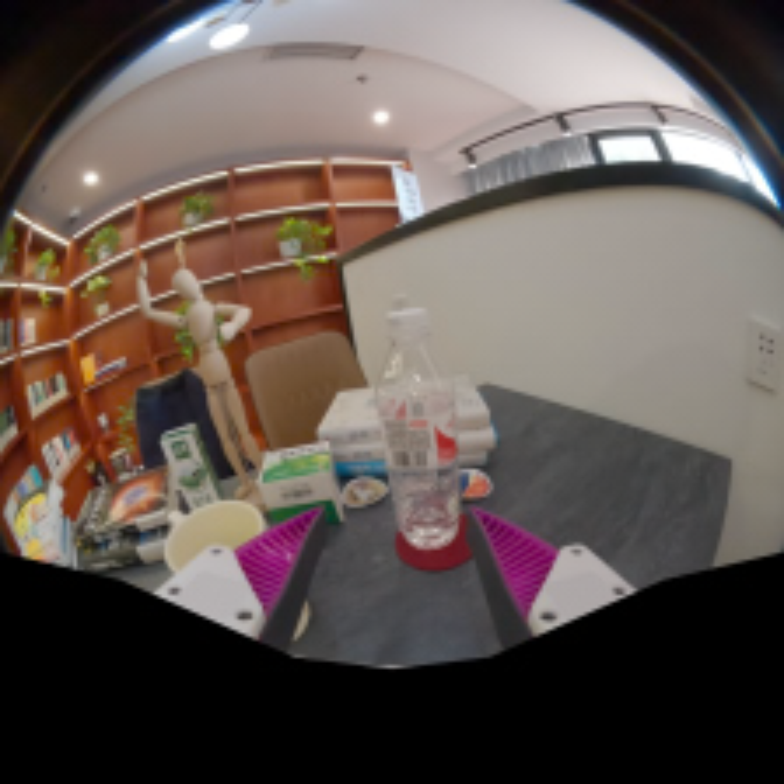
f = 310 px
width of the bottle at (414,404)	0.052 meters
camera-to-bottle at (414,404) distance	0.215 meters
